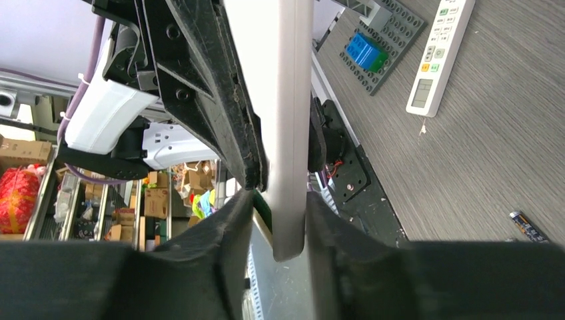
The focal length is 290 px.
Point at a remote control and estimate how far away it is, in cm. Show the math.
Location: (438, 70)
Edge pixels: (424, 50), (453, 60)
Size in the image = √((453 − 424)² + (60 − 50)²) = 31 px
Actual size ≈ 3.8 cm
Depth = focal length × actual size / size in the image = 290 × 3.8 / 31 = 35.5 cm
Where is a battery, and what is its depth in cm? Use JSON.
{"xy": [526, 228], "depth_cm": 27.2}
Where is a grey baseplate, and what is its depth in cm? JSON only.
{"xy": [395, 38], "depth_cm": 43.4}
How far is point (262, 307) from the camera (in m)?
0.705
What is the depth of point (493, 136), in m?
0.312
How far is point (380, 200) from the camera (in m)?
0.435
